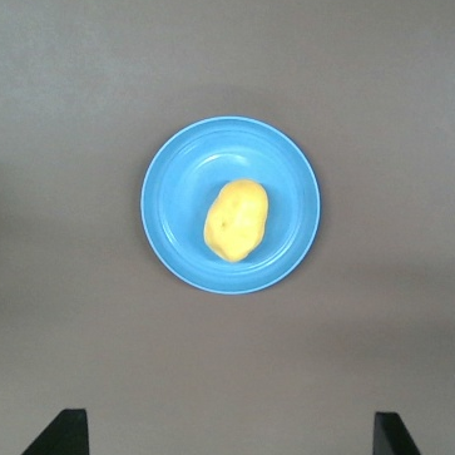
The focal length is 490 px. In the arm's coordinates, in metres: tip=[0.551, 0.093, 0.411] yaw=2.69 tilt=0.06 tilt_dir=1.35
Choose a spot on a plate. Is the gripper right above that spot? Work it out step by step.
Plate: at (172, 202)
Spot straight below the gripper: (249, 242)
Offset right in the image ≈ -0.087 m
Offset up in the image ≈ 0.040 m
Image right, in the arm's axes = (cos(yaw), sin(yaw)) = (cos(2.69), sin(2.69)) = (-0.900, 0.436)
Image up, in the arm's axes = (-sin(yaw), cos(yaw)) = (-0.436, -0.900)
Move = offset right * image right + offset up * image up = -0.087 * (-0.900, 0.436) + 0.040 * (-0.436, -0.900) = (0.061, -0.074) m
New position = tip + move = (0.551, 0.093) + (0.061, -0.074) = (0.612, 0.019) m
Distance to move = sqrt(0.061^2 + (-0.074)^2) = 0.096 m
Lined up (within 0.02 m)? 0.096 >= 0.02, so no
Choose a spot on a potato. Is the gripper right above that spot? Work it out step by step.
Potato: at (235, 219)
Spot straight below the gripper: (249, 242)
Offset right in the image ≈ -0.015 m
Offset up in the image ≈ 0.024 m
Image right, in the arm's axes = (cos(yaw), sin(yaw)) = (cos(2.69), sin(2.69)) = (-0.900, 0.436)
Image up, in the arm's axes = (-sin(yaw), cos(yaw)) = (-0.436, -0.900)
Move = offset right * image right + offset up * image up = -0.015 * (-0.900, 0.436) + 0.024 * (-0.436, -0.900) = (0.003, -0.028) m
New position = tip + move = (0.551, 0.093) + (0.003, -0.028) = (0.554, 0.065) m
Distance to move = sqrt(0.003^2 + (-0.028)^2) = 0.028 m
Lined up (within 0.02 m)? 0.028 >= 0.02, so no
